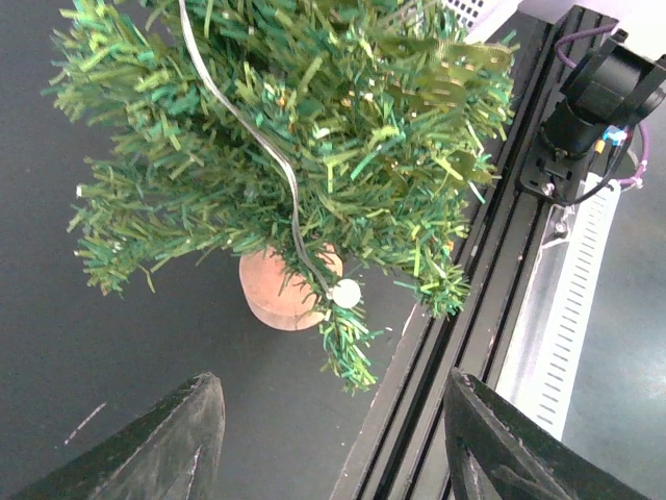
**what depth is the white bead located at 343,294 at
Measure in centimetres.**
22.0 centimetres

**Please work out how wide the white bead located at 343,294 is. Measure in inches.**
0.6 inches

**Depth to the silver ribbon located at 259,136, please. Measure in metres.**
0.139 metres

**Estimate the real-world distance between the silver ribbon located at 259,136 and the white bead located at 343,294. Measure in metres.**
0.106 metres

